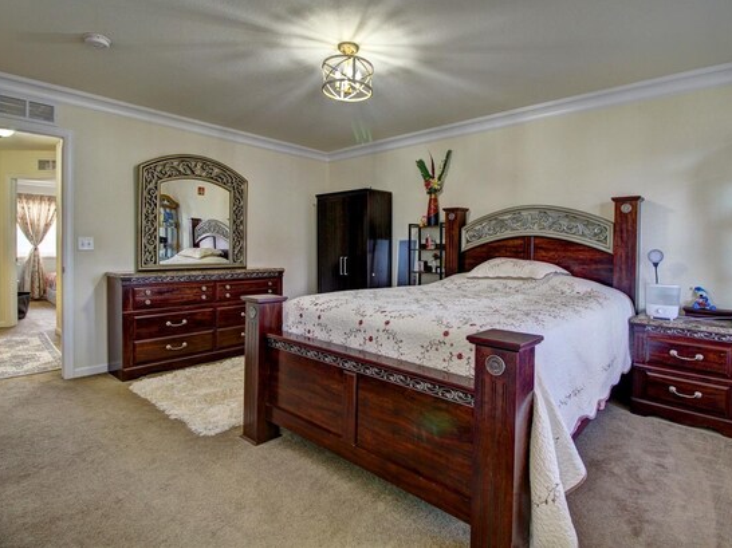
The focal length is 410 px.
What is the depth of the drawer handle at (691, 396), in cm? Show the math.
Endpoints: (668, 390), (702, 396)
True size ≈ 25.1 cm
Apparent size = √((702 − 668)² + (396 − 390)²) = 35 px
Distance from the camera = focal length × true size / apparent size = 410 × 25.1 / 35 = 294.0 cm
